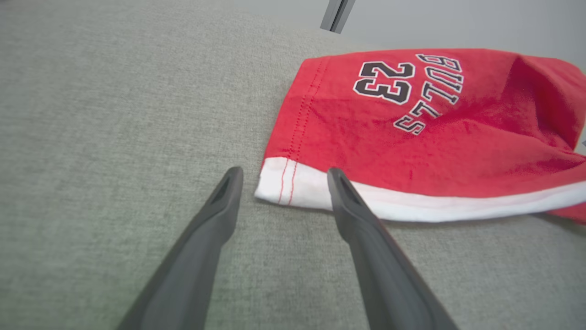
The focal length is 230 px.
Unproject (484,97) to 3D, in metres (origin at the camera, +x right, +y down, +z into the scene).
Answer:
(0.126, -0.040, 0.143)

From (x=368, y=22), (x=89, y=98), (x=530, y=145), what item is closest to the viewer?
(x=89, y=98)

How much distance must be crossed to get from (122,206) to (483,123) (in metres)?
0.219

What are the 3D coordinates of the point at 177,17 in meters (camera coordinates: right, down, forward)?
(-0.106, -0.131, 0.202)

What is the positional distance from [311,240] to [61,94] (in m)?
0.156

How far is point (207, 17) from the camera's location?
0.712ft

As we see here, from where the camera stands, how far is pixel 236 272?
0.093 meters

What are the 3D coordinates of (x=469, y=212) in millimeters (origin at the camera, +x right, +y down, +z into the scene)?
(110, 34, 136)

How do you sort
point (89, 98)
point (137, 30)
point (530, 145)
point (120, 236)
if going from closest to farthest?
point (120, 236)
point (89, 98)
point (530, 145)
point (137, 30)

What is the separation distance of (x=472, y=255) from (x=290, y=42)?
0.230 meters

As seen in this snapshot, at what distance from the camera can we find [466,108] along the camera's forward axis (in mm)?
145

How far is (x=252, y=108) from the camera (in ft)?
0.487

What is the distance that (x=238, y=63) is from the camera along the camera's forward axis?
0.581 ft

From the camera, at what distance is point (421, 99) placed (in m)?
0.135

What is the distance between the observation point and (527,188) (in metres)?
0.143

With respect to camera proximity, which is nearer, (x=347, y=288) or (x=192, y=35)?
(x=347, y=288)

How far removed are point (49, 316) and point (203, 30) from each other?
0.692 feet

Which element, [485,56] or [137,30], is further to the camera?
[137,30]

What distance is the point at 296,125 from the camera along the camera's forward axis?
0.136 meters

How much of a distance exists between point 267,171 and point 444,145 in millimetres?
118

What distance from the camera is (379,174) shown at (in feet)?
0.449

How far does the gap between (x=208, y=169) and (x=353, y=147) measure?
84mm

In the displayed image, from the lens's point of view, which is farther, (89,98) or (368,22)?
(368,22)
